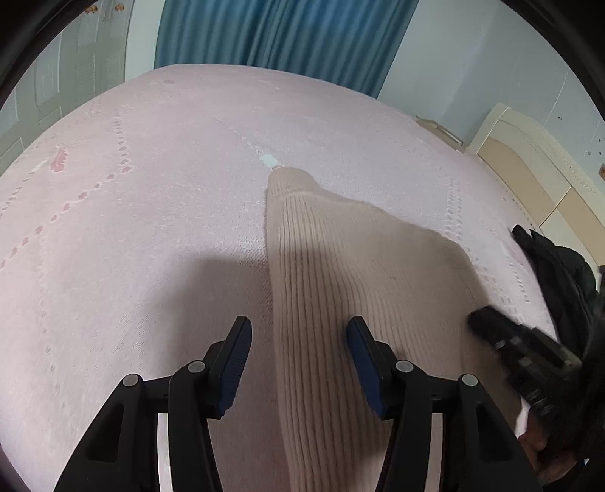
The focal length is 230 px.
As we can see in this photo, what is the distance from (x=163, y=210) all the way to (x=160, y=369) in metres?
0.153

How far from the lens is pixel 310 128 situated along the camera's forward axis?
16.46 inches

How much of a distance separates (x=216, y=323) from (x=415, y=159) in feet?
1.950

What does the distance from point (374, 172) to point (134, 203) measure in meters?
0.362

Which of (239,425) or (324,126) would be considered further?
(324,126)

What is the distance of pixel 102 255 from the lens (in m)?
0.153

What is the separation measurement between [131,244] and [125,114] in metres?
0.412

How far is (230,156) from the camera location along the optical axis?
0.283 metres

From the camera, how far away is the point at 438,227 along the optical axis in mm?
324

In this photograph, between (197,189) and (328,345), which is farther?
(197,189)

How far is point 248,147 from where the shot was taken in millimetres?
308

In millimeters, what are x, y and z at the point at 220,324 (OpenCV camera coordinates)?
(-55, 44, 155)

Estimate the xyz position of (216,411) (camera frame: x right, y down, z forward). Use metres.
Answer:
(-0.027, 0.049, 0.062)

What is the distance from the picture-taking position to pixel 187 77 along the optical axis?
0.575 meters

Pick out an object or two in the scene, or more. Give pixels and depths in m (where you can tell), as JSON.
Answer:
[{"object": "small pale tag", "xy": [269, 160], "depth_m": 0.299}, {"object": "headboard", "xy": [536, 167]}, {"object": "beige ribbed knit garment", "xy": [340, 288], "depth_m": 0.144}, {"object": "pink bed", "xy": [143, 211], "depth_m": 0.194}]

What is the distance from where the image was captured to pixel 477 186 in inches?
24.64

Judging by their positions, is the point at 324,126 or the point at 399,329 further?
the point at 324,126

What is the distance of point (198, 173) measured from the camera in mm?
246
